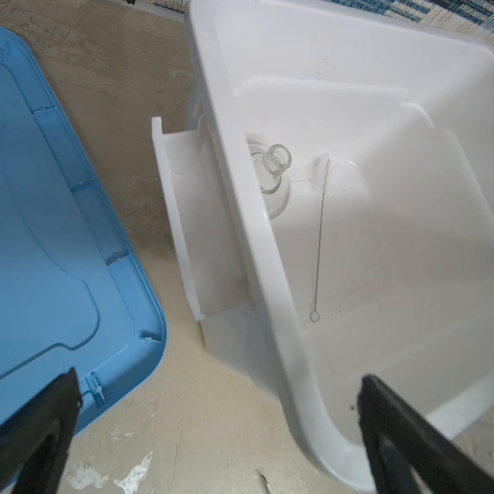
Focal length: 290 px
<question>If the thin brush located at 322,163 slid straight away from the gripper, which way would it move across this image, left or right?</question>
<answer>right</answer>
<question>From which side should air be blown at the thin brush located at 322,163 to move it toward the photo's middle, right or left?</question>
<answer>right</answer>
